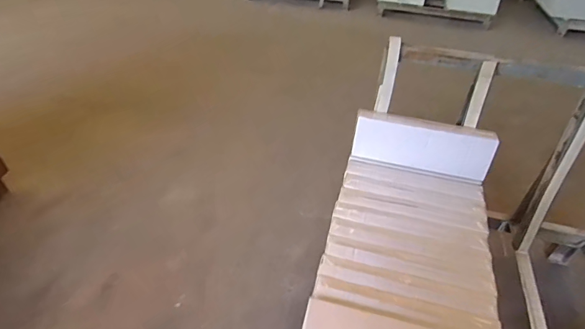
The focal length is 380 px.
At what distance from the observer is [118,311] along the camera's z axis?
1461mm

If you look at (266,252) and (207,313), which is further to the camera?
(266,252)

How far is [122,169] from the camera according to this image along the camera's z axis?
2.01 meters

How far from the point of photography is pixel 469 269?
3.358 feet

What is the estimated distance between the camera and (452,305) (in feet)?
3.15

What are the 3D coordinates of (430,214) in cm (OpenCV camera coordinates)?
(43.2, 15.7, 118.2)

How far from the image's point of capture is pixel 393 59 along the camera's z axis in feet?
4.08

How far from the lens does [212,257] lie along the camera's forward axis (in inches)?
63.24

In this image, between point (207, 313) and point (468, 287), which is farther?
point (207, 313)

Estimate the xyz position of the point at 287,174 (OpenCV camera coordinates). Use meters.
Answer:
(-0.024, 0.052, 1.899)

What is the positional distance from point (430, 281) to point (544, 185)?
0.63 meters

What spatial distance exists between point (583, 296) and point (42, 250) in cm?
218.9

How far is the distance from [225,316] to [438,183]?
0.92 m

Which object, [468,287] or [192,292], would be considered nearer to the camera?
[468,287]

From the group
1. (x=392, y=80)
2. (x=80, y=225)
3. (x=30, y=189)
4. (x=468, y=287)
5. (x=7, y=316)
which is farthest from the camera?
(x=30, y=189)

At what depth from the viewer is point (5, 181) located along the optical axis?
1930 millimetres

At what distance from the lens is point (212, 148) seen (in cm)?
202.8

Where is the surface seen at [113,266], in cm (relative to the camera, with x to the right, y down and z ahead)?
(-75.3, 43.1, 158.6)

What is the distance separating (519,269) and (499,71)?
0.70 m

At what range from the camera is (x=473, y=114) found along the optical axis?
1271mm

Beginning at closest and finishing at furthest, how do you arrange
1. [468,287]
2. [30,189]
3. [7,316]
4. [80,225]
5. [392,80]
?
[468,287] < [392,80] < [7,316] < [80,225] < [30,189]

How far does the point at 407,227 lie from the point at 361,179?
0.24 meters

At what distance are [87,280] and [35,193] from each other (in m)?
0.68
